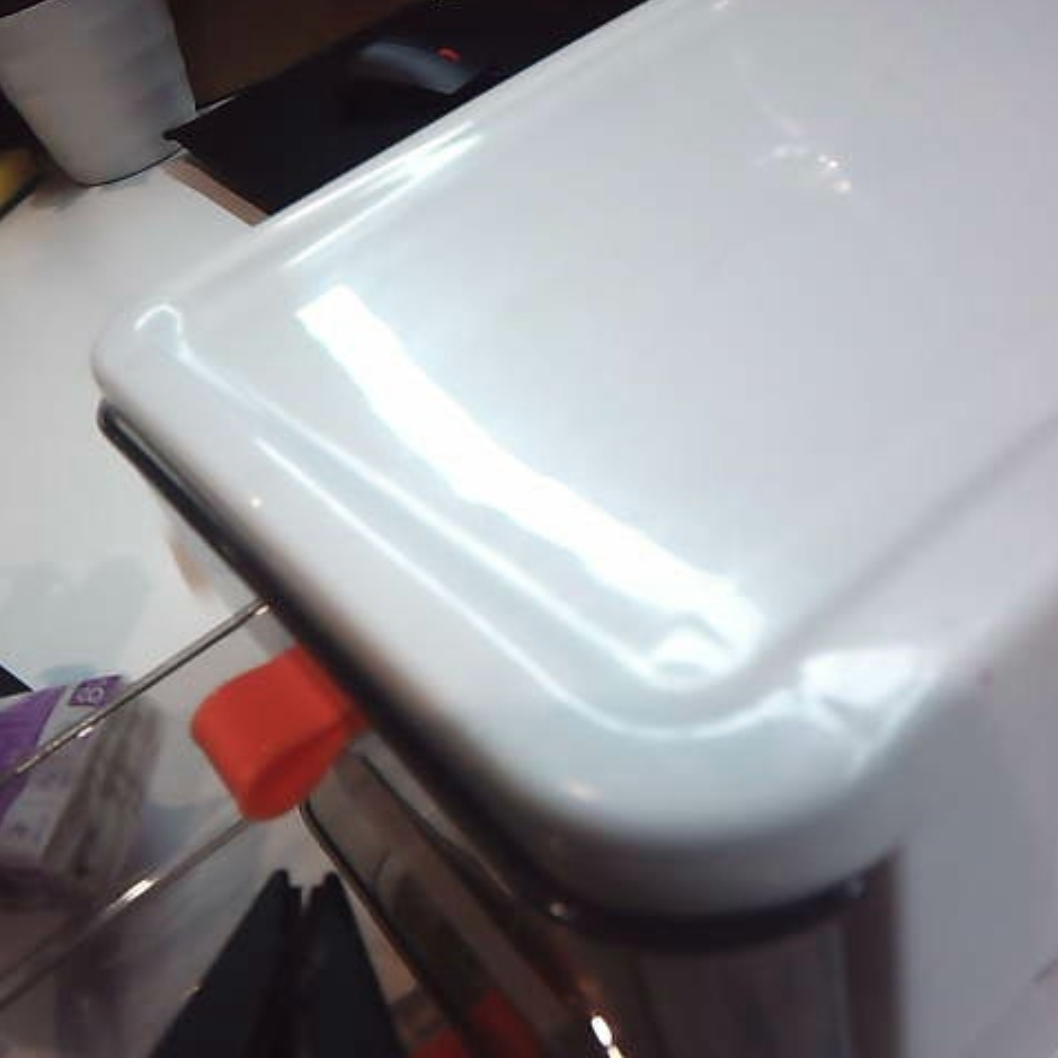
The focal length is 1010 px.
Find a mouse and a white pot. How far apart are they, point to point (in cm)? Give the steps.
Mouse: at (393, 69), depth ≈ 61.5 cm
White pot: at (87, 65), depth ≈ 74.7 cm
Offset in the image plane ≈ 23.5 cm
Depth offset = 74.7 - 61.5 = 13.2 cm
Straight-line distance = sqrt(offset in the image plane^2 + depth offset^2) = sqrt(23.5^2 + 13.2^2) = 27.0 cm
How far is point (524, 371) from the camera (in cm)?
10.9
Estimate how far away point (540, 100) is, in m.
0.169
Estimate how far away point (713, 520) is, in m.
0.082
